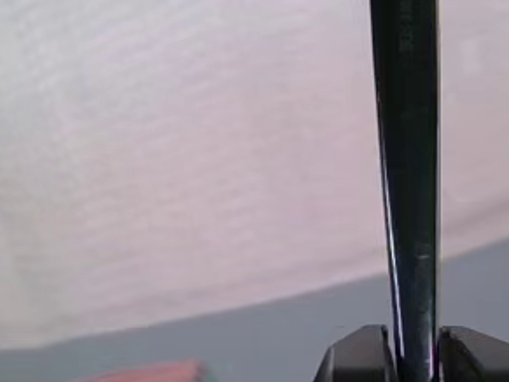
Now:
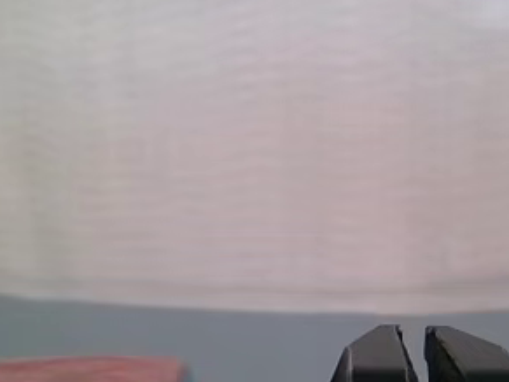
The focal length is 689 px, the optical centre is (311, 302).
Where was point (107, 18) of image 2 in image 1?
[48, 40]
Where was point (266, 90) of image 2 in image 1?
[223, 70]
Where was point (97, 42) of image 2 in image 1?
[42, 67]
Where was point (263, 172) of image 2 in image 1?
[239, 155]
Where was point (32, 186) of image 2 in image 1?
[9, 230]
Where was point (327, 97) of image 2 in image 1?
[287, 61]
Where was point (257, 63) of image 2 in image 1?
[209, 46]
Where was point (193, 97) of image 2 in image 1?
[151, 97]
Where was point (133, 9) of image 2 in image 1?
[72, 24]
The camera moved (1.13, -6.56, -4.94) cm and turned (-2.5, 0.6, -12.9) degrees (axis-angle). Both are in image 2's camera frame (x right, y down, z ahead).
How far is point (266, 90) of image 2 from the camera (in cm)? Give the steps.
Same point in image 1: (223, 70)
Lens distortion: small
Without the rotation = (223, 70) rotated by (2.5, -0.6, 12.9) degrees = (273, 21)
Shift in y = 21 − 90 = -69 px
Pixels from centre = 21 − 302 = -281 px
Depth = (focal length × move down − pixels from centre × move ahead) ÷ shift = (689 × (-6.56) − (-281) × (-4.94)) ÷ (-69) = (-4519.84 − 1388.14) ÷ (-69) = -5907.98 ÷ (-69) = 85.6 cm
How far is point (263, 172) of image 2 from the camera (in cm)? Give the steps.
Same point in image 1: (239, 155)
Lens distortion: small
Without the rotation = (239, 155) rotated by (2.5, -0.6, 12.9) degrees = (269, 110)
Shift in y = 110 − 172 = -62 px
Pixels from centre = 110 − 302 = -192 px
Depth = (focal length × move down − pixels from centre × move ahead) ÷ shift = (689 × (-6.56) − (-192) × (-4.94)) ÷ (-62) = (-4519.84 − 948.48) ÷ (-62) = -5468.32 ÷ (-62) = 88.2 cm
